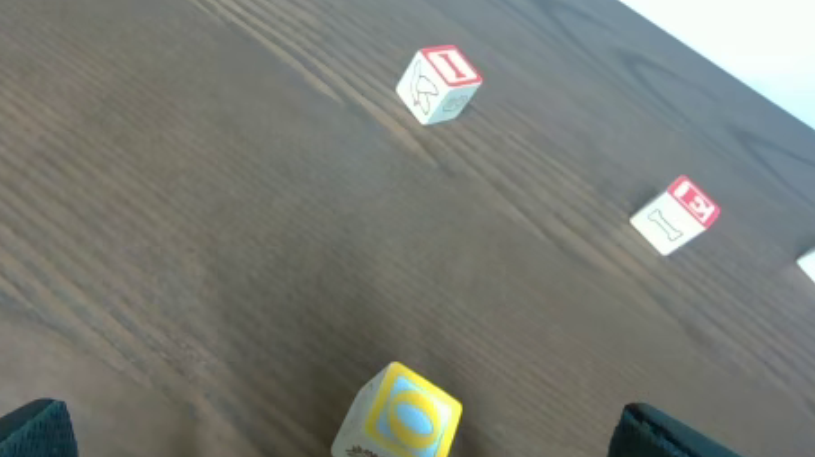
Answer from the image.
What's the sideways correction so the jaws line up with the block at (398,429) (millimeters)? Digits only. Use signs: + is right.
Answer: 21
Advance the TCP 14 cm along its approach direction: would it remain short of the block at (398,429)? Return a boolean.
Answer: False
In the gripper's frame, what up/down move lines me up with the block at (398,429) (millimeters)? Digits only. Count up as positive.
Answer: -71
